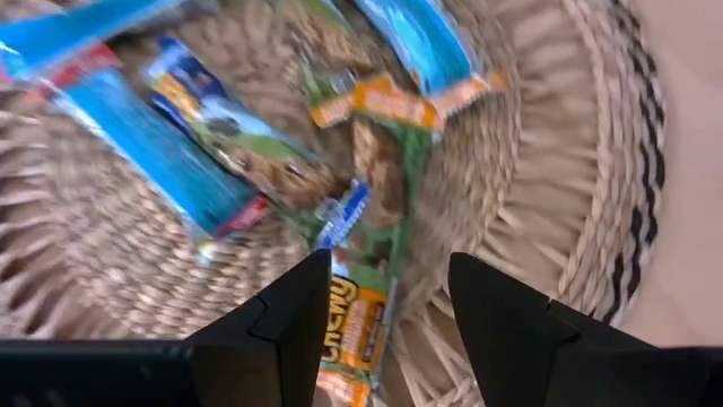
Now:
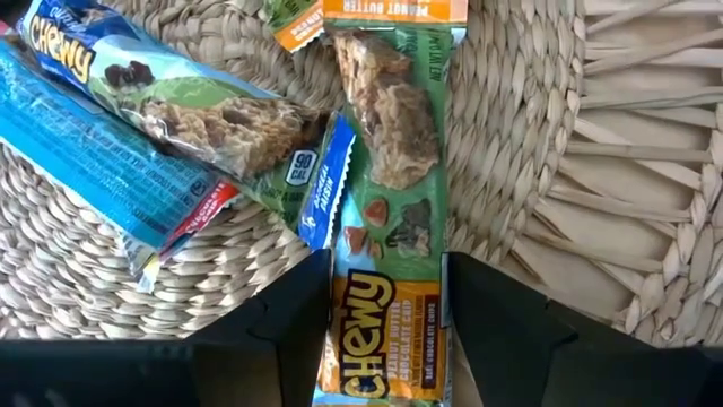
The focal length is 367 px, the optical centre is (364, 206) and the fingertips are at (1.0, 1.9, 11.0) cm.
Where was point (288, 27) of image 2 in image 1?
[320, 108]
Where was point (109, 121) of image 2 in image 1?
[191, 146]
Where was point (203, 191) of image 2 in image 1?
[247, 202]
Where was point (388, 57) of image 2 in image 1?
[386, 143]
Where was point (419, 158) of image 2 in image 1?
[392, 213]
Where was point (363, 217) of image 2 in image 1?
[348, 242]
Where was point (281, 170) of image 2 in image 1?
[316, 209]
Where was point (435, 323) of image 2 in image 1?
[379, 320]
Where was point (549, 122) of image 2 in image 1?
[483, 206]
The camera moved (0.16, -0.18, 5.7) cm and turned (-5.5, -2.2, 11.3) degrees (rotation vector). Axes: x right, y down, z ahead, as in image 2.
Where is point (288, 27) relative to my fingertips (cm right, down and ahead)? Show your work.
In image 1: (320, 108)
Lens distortion: small
With the camera's turn undone = (320, 108) rotated by (5.5, 2.2, -11.3) degrees = (311, 80)
Disparity in y = 80 − 27 = 53 px
Pixels from centre = 80 − 206 = -126 px
Depth = (focal length × move down − pixels from centre × move ahead) ÷ disparity = (367 × (-0.18) − (-126) × 5.7) ÷ 53 = (-66.06 − (-718.2)) ÷ 53 = 652.14 ÷ 53 = 12.3 cm
Right of the camera = (x − centre x) × depth ÷ focal length = (288 − 364) × 12.3 ÷ 367 = -2.5 cm
Down from the camera = (y − centre y) × depth ÷ focal length = (27 − 206) × 12.3 ÷ 367 = -6.0 cm
Offset = (right, down, depth) − fingertips = (-2.5, -6.0, 12.3) − (1.0, 1.9, 11.0) = (-3.5, -7.9, 1.3) cm
Between the fingers? no
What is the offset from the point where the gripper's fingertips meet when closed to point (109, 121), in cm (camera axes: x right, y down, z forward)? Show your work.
In image 1: (191, 146)
Lens distortion: small
With the camera's turn undone = (191, 146) rotated by (5.5, 2.2, -11.3) degrees = (194, 145)
Disparity in x = 194 − 109 = 85 px
Pixels from centre = 194 − 364 = -170 px
Depth = (focal length × move right − pixels from centre × move ahead) ÷ disparity = (367 × 0.16 − (-170) × 5.7) ÷ 85 = (58.72 − (-969)) ÷ 85 = 1027.72 ÷ 85 = 12.1 cm
Right of the camera = (x − centre x) × depth ÷ focal length = (109 − 364) × 12.1 ÷ 367 = -8.4 cm
Down from the camera = (y − centre y) × depth ÷ focal length = (121 − 206) × 12.1 ÷ 367 = -2.8 cm
Offset = (right, down, depth) − fingertips = (-8.4, -2.8, 12.1) − (1.0, 1.9, 11.0) = (-9.4, -4.7, 1.1) cm
Between the fingers? no
